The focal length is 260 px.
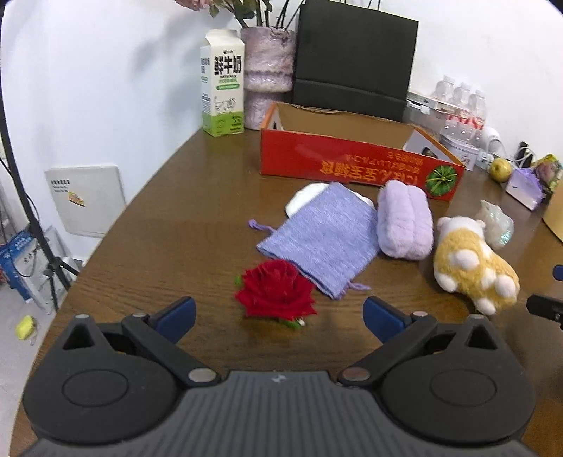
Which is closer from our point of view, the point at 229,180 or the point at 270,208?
the point at 270,208

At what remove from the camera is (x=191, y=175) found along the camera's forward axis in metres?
0.370

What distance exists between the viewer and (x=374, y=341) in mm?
181

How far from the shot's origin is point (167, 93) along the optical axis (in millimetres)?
601

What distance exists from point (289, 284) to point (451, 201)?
0.371 metres

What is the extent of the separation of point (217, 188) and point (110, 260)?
17.1 cm

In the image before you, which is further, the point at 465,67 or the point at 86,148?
the point at 86,148

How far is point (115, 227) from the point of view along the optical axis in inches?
10.38

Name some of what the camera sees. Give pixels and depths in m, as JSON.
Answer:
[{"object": "brown table", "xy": [158, 246], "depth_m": 0.247}, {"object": "vase", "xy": [269, 70], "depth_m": 0.460}]

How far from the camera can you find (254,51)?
438 millimetres

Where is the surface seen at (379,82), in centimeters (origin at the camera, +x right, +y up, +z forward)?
(21.7, 32.9, 47.1)

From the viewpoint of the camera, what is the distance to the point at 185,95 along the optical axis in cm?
60.7

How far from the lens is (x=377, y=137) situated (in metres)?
0.537

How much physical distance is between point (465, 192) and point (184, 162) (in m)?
0.531

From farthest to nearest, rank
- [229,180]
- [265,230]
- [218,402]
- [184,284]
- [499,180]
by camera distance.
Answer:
[499,180] → [229,180] → [265,230] → [184,284] → [218,402]

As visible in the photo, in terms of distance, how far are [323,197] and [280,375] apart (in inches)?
10.16

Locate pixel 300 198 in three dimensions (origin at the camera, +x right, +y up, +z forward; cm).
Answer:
(2.4, 4.2, 30.7)

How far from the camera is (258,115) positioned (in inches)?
21.17
